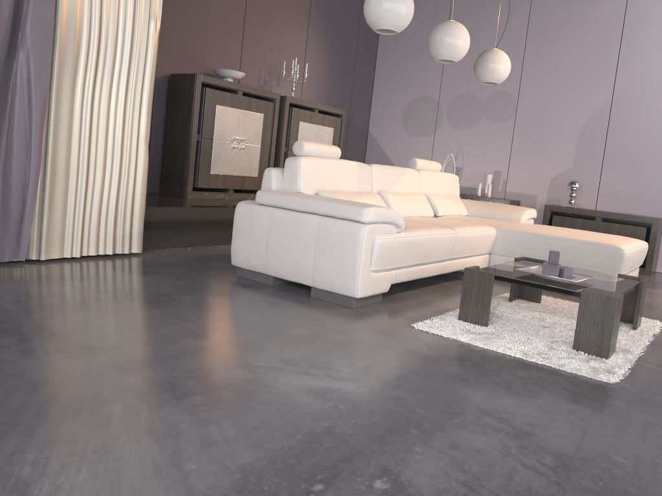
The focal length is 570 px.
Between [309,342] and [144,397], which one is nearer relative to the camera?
[144,397]

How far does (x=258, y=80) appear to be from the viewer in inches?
237

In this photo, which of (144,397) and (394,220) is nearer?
(144,397)

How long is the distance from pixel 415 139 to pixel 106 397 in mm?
6233

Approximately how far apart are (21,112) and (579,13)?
5.66 m

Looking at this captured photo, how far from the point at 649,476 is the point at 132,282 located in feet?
7.93

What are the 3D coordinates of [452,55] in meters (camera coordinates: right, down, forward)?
(0.87, -1.17, 4.08)

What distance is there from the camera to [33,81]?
2.92 m

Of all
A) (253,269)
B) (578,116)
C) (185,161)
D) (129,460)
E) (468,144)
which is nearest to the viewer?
(129,460)

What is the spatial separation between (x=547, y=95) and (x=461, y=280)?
130 inches

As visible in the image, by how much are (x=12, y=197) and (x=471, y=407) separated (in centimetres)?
248

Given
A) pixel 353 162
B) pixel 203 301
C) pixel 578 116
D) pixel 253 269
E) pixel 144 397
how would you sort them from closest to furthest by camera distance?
pixel 144 397
pixel 203 301
pixel 253 269
pixel 353 162
pixel 578 116

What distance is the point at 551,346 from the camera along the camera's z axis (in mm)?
2608

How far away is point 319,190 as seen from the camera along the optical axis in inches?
140

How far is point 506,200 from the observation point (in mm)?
6294

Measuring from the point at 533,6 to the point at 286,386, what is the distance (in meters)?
6.04

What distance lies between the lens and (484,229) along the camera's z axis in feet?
13.5

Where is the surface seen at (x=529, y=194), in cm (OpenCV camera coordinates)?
(227, -29, 655)

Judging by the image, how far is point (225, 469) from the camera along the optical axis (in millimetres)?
1305

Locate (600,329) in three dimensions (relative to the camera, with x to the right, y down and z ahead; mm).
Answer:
(1172, 476, 2492)

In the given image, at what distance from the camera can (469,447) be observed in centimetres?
155

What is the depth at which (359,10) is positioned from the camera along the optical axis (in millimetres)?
7269

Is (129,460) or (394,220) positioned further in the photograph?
(394,220)
